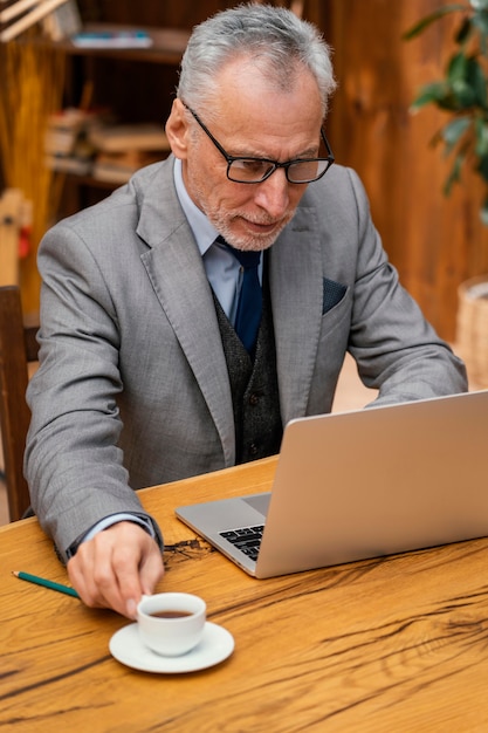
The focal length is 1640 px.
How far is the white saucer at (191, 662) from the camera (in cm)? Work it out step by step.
Edge pixels: (109, 651), (234, 647)
Physical span parallel to the image plane ~ 12.1 cm
Apparent span = sqrt((234 - 109)**2 + (651 - 647)**2) = 125 px
Distance from the camera = focal length * physical span / apparent span = 1640 * 12.1 / 125 = 158.8 cm
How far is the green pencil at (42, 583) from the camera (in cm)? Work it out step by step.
Edge pixels: (13, 572), (78, 594)
Physical span parallel to the image plane ~ 7.2 cm
Apparent span = sqrt((78 - 13)**2 + (594 - 572)**2) = 69 px
Distance from the camera = focal length * physical span / apparent span = 1640 * 7.2 / 69 = 171.1 cm
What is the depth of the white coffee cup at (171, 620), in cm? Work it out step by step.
Edge pixels: (137, 622), (205, 622)
Physical span parallel to the image plane ~ 6.5 cm
Apparent span = 205 - 137 = 68 px
Distance from the camera = focal length * physical span / apparent span = 1640 * 6.5 / 68 = 156.8 cm
